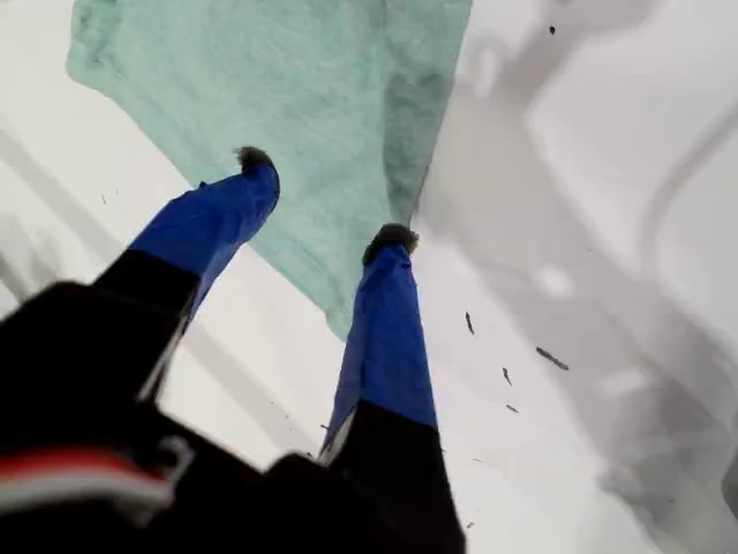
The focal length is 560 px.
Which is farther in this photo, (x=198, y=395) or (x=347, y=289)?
(x=198, y=395)

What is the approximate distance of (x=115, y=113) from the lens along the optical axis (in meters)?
0.37

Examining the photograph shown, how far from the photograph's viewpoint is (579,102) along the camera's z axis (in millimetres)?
219

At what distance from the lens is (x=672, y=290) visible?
221mm

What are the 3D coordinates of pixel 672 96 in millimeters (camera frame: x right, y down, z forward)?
(109, -64, 203)

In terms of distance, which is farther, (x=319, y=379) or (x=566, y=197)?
(x=319, y=379)

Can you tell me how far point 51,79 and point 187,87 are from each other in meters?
0.14

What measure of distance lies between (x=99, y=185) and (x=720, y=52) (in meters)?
0.37

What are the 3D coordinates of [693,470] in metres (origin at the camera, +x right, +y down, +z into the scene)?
(0.136, 0.080, 0.236)

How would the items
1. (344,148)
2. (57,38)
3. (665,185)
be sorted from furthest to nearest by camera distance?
(57,38)
(344,148)
(665,185)

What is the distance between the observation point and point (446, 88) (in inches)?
9.66

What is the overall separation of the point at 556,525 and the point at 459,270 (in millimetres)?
134

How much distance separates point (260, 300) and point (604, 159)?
0.696 ft

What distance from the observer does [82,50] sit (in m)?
0.37

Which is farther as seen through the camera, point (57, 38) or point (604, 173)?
point (57, 38)

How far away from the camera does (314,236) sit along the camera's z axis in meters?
0.31

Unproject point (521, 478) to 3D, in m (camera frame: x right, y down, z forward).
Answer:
(0.078, 0.100, 0.281)

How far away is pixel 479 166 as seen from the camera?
0.25 meters

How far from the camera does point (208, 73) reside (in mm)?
320

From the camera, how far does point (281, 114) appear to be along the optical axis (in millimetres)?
299

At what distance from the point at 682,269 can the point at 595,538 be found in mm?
137

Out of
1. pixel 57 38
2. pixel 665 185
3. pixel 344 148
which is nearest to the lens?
pixel 665 185

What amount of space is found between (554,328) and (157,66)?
27.0 centimetres
